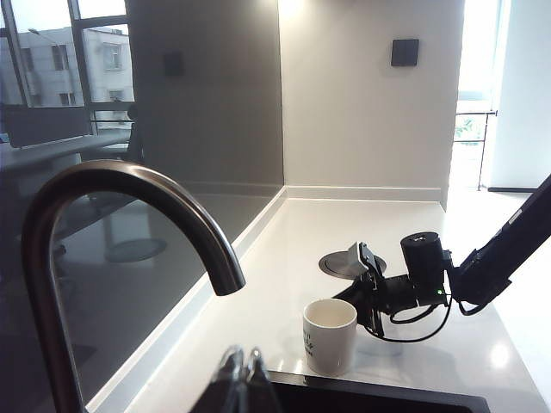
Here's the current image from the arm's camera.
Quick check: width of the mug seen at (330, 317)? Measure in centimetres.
~8.2 cm.
